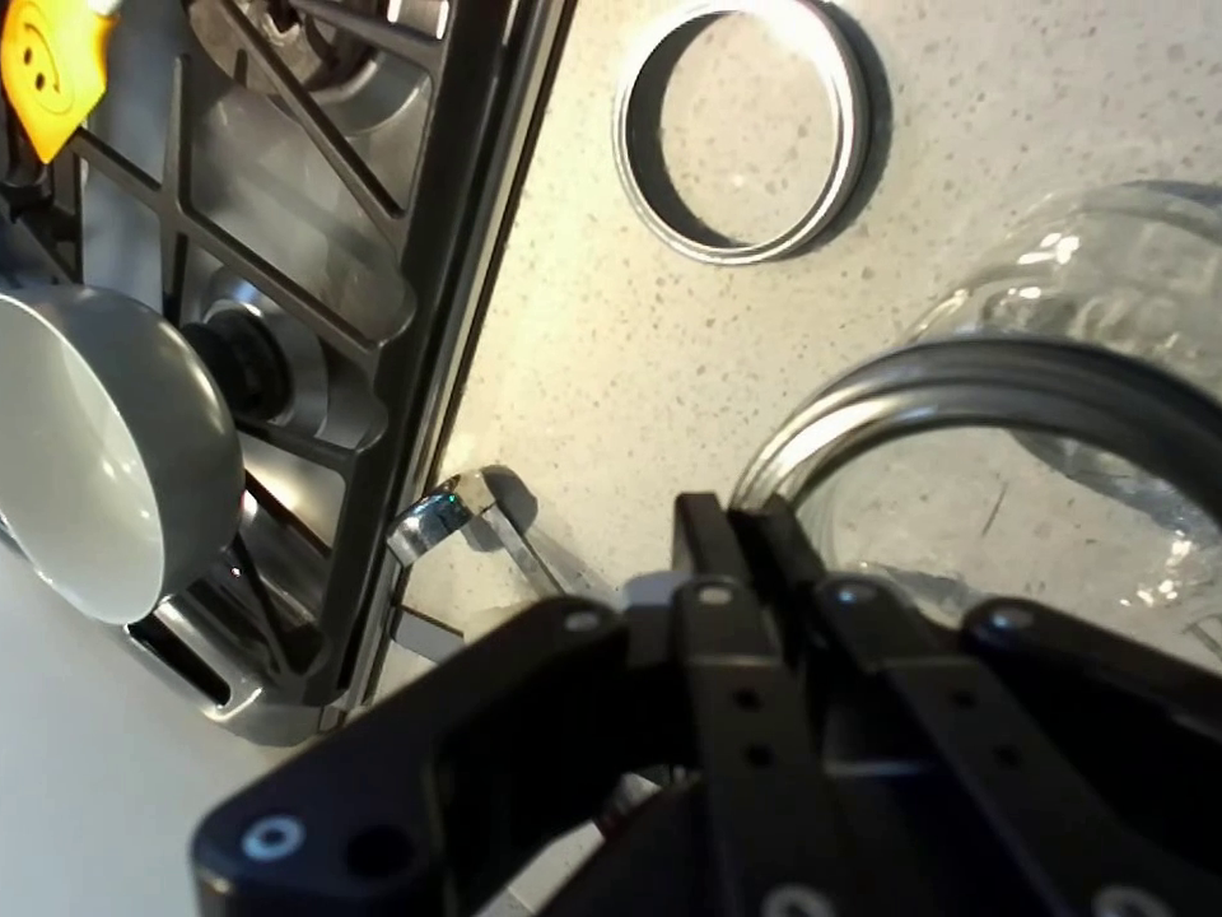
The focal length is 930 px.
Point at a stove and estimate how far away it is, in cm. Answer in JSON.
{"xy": [276, 192], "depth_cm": 50.7}
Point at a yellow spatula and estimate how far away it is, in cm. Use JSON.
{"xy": [50, 40], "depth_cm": 43.0}
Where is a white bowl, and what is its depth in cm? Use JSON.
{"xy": [101, 437], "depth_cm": 54.1}
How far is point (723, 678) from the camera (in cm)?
10.1
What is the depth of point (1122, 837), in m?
0.07
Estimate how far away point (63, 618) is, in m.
0.63
